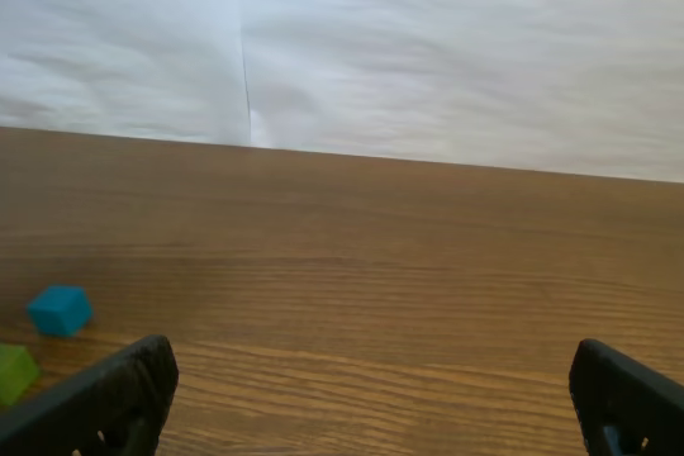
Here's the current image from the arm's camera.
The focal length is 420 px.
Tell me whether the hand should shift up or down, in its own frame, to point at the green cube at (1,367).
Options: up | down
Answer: down
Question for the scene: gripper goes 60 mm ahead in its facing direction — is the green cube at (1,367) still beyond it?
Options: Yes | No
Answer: Yes
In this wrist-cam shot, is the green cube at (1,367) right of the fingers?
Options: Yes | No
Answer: No
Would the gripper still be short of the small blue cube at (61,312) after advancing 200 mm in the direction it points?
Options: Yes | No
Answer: No
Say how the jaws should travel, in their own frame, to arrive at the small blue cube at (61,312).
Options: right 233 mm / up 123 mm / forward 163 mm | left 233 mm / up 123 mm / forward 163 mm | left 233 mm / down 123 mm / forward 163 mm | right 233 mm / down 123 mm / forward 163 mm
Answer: left 233 mm / down 123 mm / forward 163 mm
